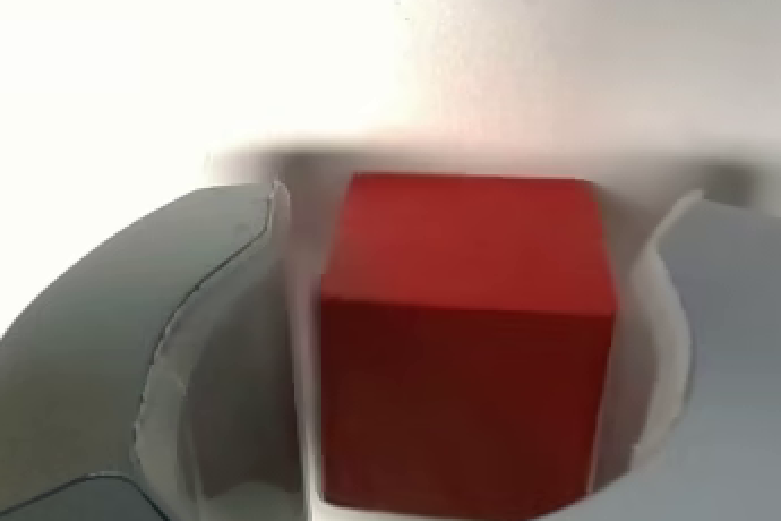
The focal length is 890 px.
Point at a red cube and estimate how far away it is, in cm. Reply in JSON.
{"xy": [469, 302], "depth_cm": 11.4}
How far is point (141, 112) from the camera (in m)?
0.155
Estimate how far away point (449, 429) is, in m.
0.121
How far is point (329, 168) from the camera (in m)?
0.153
